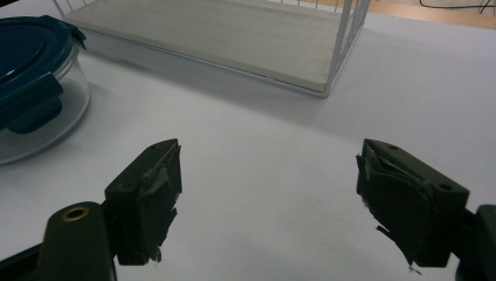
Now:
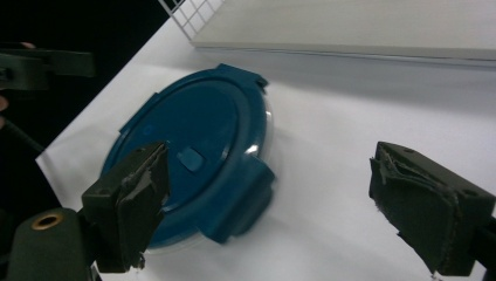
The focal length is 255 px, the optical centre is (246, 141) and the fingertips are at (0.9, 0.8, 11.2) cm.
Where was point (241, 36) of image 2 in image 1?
[118, 26]
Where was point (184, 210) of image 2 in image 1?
out of view
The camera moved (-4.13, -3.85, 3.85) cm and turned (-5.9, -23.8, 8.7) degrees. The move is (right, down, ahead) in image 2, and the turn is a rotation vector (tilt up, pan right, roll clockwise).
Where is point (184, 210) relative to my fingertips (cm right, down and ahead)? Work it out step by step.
Match in image 1: out of view, so can't triangulate
Depth: about 15.1 cm
Right of the camera = (x - centre x) * depth / focal length = (184 - 246) * 15.1 / 255 = -3.7 cm
Down from the camera = (y - centre y) * depth / focal length = (210 - 141) * 15.1 / 255 = 4.1 cm
Offset = (right, down, depth) - fingertips = (-3.7, 4.1, 15.1) - (0.9, 0.8, 11.2) = (-4.6, 3.3, 3.9) cm
If I closed now, would that point be between the fingertips? no
